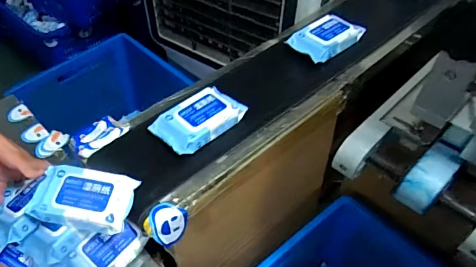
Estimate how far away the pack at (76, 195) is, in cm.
71.4
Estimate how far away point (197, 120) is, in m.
0.804
